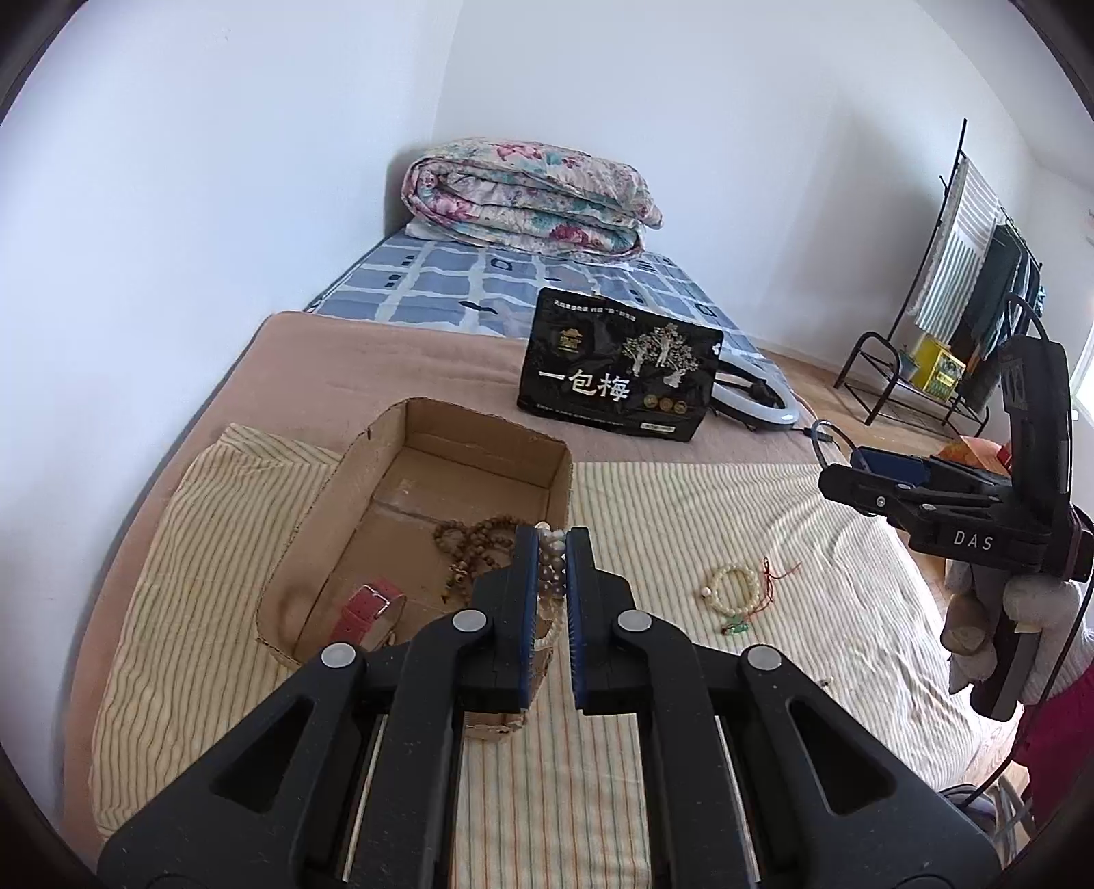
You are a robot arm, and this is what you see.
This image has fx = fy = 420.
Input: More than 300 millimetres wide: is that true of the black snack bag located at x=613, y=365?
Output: No
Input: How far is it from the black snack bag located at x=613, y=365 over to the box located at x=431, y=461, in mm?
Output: 238
